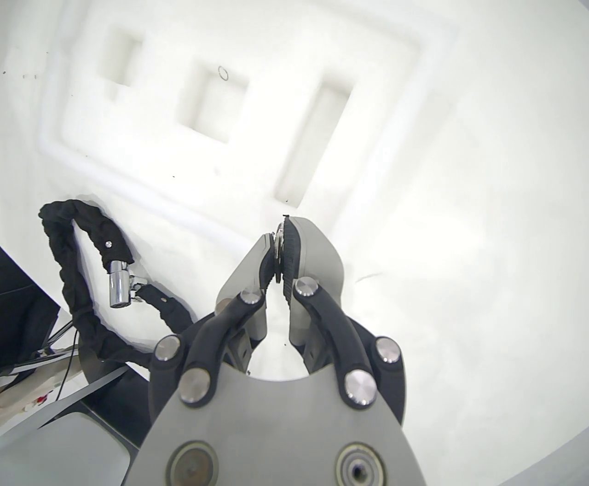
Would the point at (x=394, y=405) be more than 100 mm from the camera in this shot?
no

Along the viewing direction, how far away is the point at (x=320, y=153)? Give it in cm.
16.9 cm

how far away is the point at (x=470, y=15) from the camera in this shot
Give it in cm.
14.7 cm

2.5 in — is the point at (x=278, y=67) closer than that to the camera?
no

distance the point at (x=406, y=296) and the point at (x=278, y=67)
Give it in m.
0.226 m

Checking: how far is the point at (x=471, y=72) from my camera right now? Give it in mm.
157 mm

